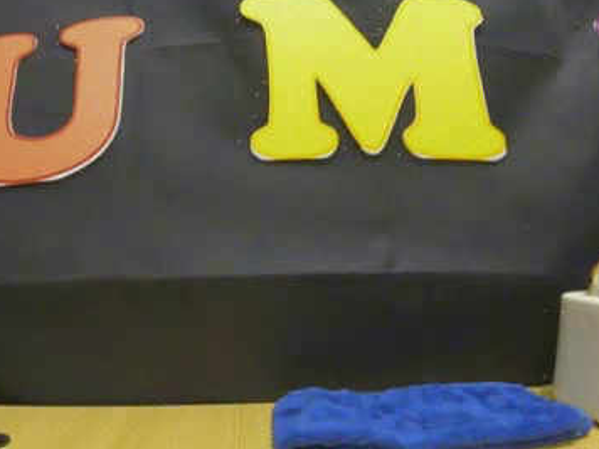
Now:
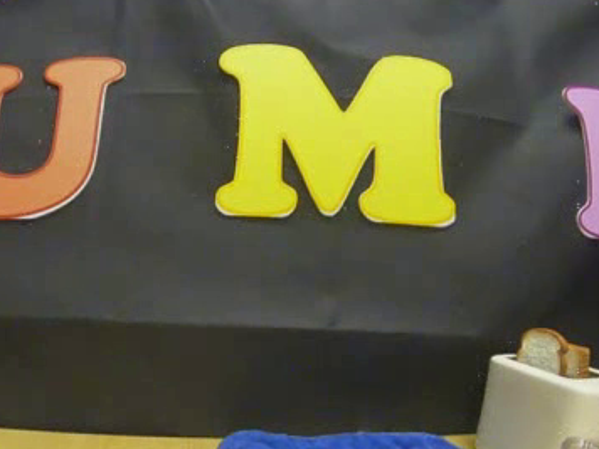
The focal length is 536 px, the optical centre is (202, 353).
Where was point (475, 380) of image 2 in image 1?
[545, 324]
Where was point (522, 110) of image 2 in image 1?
[556, 43]
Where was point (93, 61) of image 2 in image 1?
[108, 21]
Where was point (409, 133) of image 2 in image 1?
[446, 67]
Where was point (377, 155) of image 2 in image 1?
[417, 90]
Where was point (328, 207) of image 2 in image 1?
[372, 145]
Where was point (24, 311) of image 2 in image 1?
[55, 277]
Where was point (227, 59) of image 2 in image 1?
[248, 6]
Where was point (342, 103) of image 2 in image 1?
[373, 41]
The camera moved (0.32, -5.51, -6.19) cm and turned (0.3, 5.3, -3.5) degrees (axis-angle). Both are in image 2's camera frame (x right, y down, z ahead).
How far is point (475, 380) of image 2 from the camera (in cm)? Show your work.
Same point in image 1: (545, 324)
Lens distortion: too large to triangulate
Depth by eye ≈ 70.9 cm
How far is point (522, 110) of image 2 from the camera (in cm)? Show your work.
Same point in image 1: (556, 43)
Lens distortion: too large to triangulate
Depth by eye ≈ 64.5 cm
